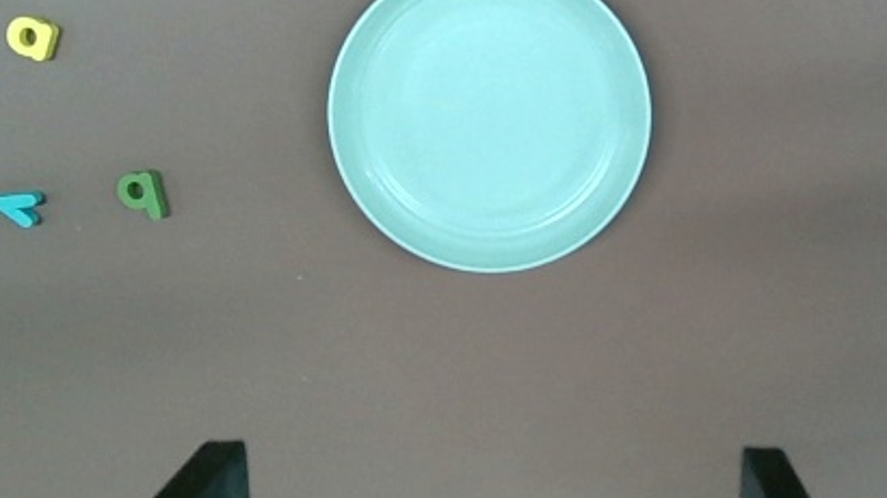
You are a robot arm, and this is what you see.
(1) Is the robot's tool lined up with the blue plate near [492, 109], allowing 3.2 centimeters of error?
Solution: No.
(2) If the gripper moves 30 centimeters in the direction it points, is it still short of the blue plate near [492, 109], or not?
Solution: Yes.
